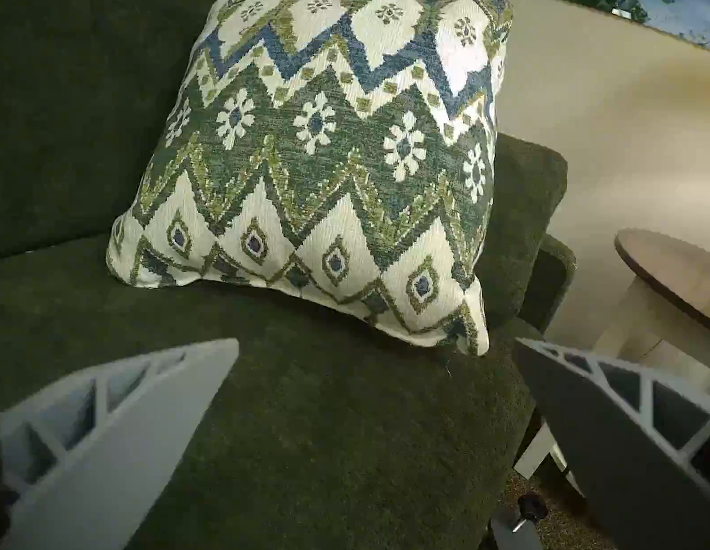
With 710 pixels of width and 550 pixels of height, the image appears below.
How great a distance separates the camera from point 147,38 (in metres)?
0.537

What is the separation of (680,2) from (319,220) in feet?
4.651

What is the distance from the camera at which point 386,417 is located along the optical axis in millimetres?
416

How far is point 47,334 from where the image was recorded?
1.270 feet

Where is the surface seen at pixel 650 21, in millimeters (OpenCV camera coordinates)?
(907, -765, 1113)

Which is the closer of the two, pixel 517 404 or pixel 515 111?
pixel 517 404

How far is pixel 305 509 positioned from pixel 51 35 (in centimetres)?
56.0

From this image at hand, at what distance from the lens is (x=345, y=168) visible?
389 millimetres

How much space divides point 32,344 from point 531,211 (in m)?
0.583

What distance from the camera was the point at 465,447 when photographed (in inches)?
16.47

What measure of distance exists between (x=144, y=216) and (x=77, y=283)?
0.369 ft

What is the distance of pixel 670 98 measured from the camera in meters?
1.151

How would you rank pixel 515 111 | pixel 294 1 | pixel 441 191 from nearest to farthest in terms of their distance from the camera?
pixel 441 191, pixel 294 1, pixel 515 111

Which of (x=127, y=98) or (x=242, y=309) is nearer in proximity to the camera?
(x=242, y=309)

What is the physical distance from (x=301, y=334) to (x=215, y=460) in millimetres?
174

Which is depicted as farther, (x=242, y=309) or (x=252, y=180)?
(x=242, y=309)

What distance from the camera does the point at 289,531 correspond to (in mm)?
302

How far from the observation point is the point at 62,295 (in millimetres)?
438

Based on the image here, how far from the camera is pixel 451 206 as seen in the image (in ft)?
1.268

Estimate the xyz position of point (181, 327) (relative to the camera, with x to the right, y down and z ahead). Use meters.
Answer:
(-0.176, 0.055, 0.442)

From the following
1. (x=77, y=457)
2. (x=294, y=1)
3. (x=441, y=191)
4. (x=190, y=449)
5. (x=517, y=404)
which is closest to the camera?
(x=77, y=457)

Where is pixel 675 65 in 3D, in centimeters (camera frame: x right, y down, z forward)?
(97.4, -61.9, 111.2)

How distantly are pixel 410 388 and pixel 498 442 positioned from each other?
0.105 metres
